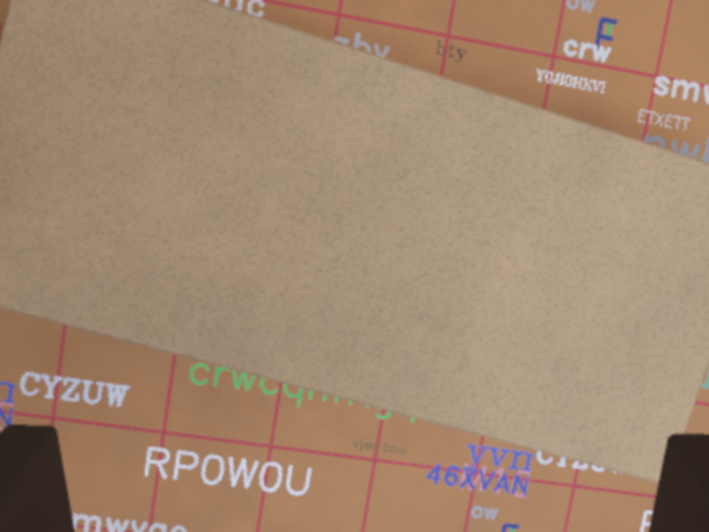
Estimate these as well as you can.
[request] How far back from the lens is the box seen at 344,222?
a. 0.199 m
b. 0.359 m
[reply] a.
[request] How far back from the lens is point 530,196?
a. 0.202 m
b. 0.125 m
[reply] a.
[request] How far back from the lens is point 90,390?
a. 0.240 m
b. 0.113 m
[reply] a.
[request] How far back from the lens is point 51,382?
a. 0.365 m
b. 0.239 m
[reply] b.
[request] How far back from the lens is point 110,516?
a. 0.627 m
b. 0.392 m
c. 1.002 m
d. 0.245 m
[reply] d.
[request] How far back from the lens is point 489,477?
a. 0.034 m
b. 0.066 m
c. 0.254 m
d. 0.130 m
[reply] c.
